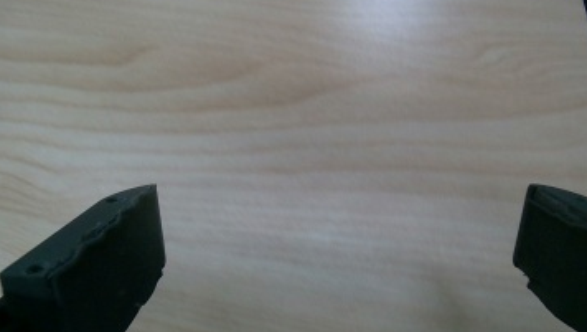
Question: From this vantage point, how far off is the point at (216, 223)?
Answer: It's roughly 0.125 meters from the lens.

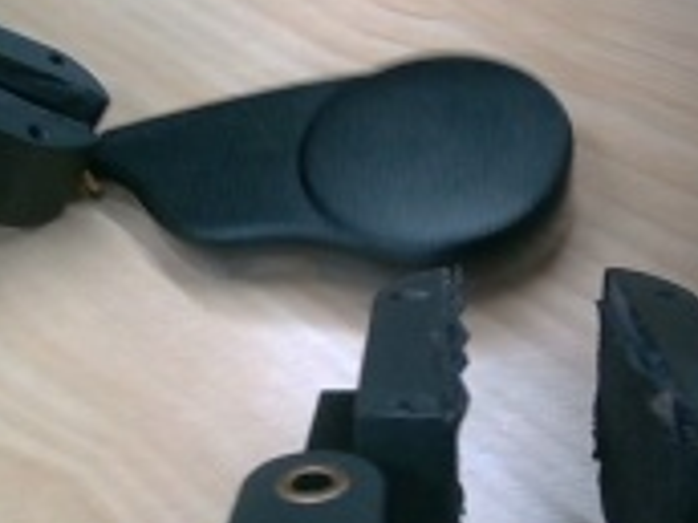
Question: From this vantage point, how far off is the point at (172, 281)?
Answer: It's roughly 0.165 meters from the lens.

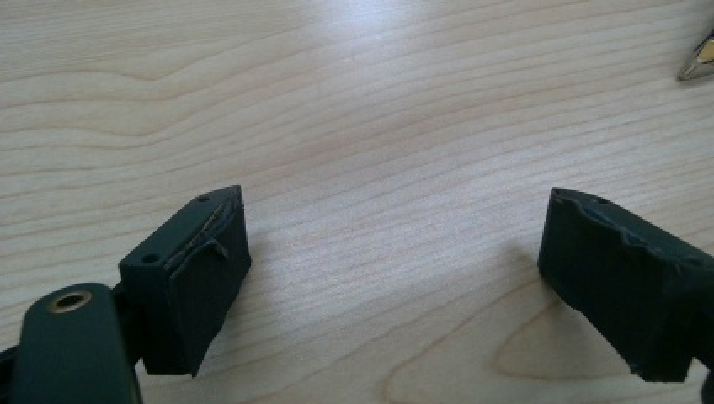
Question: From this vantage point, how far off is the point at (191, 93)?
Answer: It's roughly 0.129 meters from the lens.

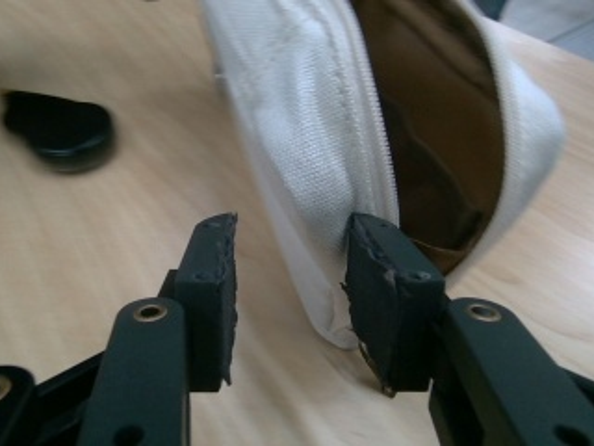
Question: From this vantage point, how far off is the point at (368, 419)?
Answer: It's roughly 0.149 meters from the lens.

